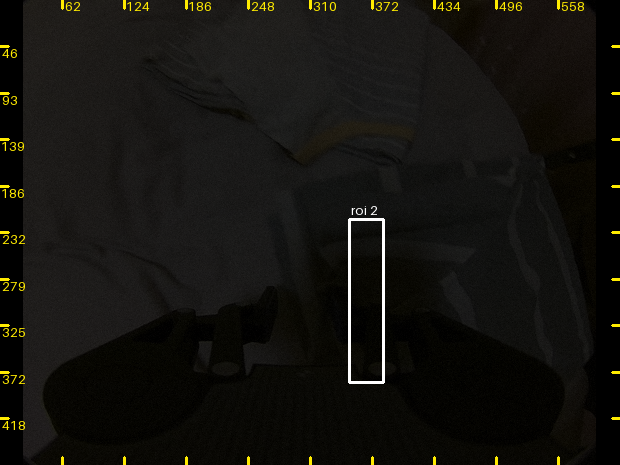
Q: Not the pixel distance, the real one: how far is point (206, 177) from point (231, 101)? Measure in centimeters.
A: 7.0
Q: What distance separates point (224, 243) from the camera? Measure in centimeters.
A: 18.1
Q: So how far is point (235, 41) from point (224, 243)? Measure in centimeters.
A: 18.1
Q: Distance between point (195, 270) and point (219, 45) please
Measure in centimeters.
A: 19.8
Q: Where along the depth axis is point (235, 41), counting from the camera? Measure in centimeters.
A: 19.1
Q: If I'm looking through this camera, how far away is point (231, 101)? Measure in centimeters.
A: 20.1
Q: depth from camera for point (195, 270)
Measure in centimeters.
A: 17.5
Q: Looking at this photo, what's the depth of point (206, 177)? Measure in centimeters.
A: 19.7
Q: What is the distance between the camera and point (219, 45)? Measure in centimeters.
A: 19.0
